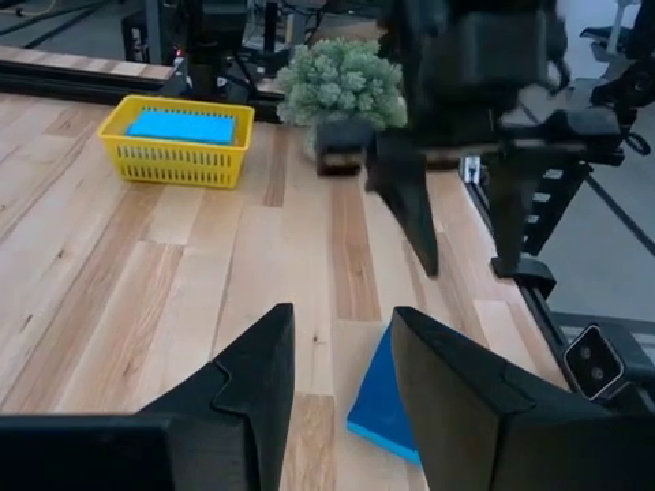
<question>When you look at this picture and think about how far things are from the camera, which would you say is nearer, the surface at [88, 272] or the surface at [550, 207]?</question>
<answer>The surface at [88, 272]</answer>
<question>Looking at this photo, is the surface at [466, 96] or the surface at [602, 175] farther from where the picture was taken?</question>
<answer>The surface at [602, 175]</answer>
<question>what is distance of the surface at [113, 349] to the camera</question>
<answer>Roughly 12.6 in</answer>
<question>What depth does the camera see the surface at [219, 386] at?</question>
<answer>Roughly 2.5 in</answer>
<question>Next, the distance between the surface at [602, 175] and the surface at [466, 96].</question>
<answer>Roughly 132.6 in</answer>
